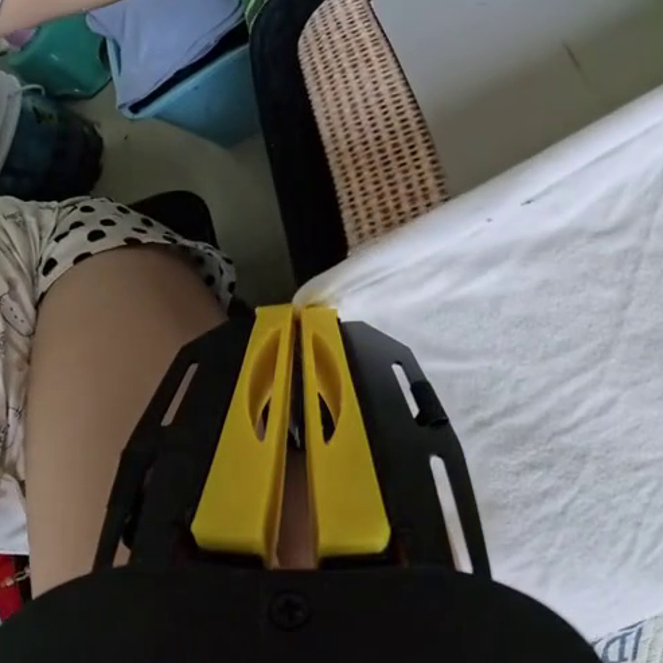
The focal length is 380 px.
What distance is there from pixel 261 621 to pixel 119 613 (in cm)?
2.1

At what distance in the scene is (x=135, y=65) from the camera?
1.789 feet

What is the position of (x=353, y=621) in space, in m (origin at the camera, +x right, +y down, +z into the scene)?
(0.004, 0.041, 0.045)

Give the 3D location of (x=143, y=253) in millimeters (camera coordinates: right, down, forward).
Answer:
(-190, -80, 349)

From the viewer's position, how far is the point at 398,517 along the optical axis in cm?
6.5

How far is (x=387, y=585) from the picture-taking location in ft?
0.162

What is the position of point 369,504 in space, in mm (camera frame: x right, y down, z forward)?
(8, 32, 67)

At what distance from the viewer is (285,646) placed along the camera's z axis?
0.041 metres

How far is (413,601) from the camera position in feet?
0.156

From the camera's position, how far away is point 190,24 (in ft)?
1.600

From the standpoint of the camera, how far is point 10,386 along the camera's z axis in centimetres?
24.8

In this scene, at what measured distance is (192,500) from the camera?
6.4cm

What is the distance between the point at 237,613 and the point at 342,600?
0.050 feet

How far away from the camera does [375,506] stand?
67 millimetres

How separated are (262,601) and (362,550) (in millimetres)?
21
